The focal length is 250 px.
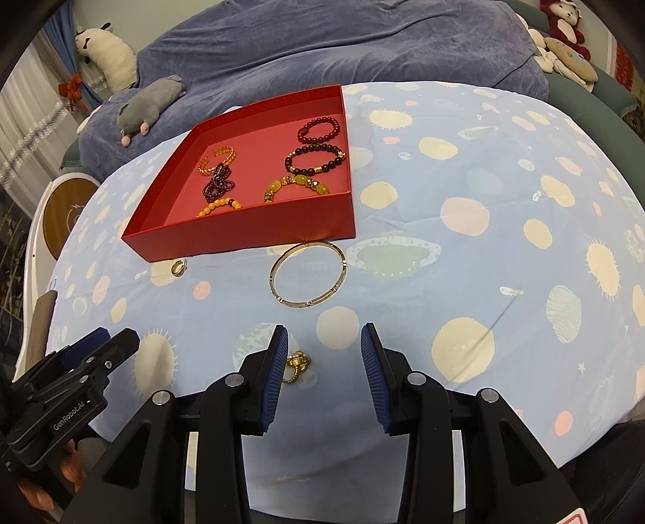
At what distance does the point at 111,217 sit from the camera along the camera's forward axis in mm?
345

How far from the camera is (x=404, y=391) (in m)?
0.07

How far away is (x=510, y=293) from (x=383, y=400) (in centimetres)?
14.1

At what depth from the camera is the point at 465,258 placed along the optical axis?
171 millimetres

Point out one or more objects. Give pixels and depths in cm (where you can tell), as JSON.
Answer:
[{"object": "small gold hoop earring", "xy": [178, 267]}, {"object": "red box", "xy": [250, 232], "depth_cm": 19.6}, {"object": "thin gold bangle", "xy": [308, 275]}]

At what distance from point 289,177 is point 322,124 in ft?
0.41

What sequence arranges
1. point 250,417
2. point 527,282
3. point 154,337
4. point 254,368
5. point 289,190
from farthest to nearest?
point 289,190 → point 154,337 → point 527,282 → point 254,368 → point 250,417

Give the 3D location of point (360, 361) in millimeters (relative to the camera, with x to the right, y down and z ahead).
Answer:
(23, 58, 153)

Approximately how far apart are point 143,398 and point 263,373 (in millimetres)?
182

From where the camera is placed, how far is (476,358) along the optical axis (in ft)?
0.44

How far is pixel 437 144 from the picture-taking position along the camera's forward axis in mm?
245

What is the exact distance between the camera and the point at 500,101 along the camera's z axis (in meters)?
0.29

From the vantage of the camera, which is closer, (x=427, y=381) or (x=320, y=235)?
(x=427, y=381)

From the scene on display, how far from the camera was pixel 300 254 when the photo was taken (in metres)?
0.20

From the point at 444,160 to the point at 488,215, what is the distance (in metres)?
0.08

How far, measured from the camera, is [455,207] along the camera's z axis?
7.72 inches

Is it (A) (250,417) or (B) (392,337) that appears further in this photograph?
(B) (392,337)

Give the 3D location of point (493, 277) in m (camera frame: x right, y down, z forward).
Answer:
(0.128, 0.005, 0.158)
